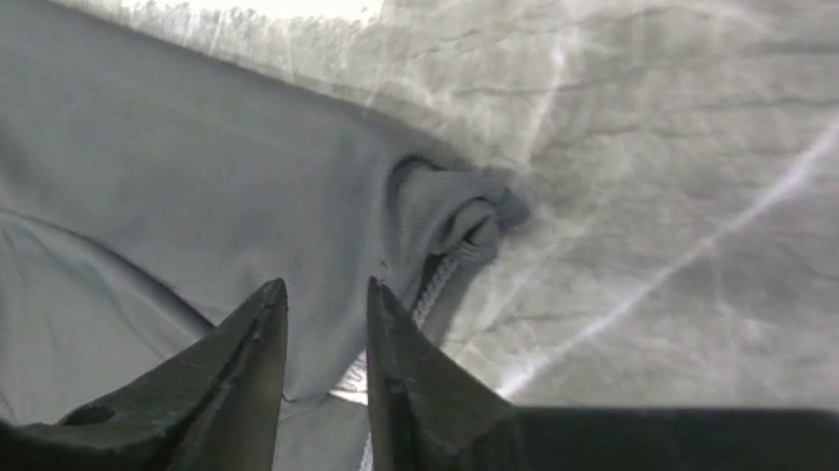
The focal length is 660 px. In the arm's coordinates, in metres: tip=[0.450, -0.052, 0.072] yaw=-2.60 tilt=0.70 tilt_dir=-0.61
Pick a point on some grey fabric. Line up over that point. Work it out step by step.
Grey fabric: pixel (92, 185)
Going straight down, the gripper lands at: (372, 251)
Gap right in the picture ≈ -0.108 m
Gap up in the picture ≈ 0.008 m
Picture right, in the arm's axes = (cos(yaw), sin(yaw)) = (cos(-2.60), sin(-2.60)) = (-0.857, -0.516)
Picture up, in the arm's axes = (-sin(yaw), cos(yaw)) = (0.516, -0.857)
Move = gap right × picture right + gap up × picture up = -0.108 × (-0.857, -0.516) + 0.008 × (0.516, -0.857) = (0.097, 0.049) m
Goal = tip + move = (0.450, -0.052) + (0.097, 0.049) = (0.547, -0.003) m
Distance to move = √(0.097² + 0.049²) = 0.109 m
Lined up before the move (within 0.02 m)? 0.109 ≥ 0.02, so no
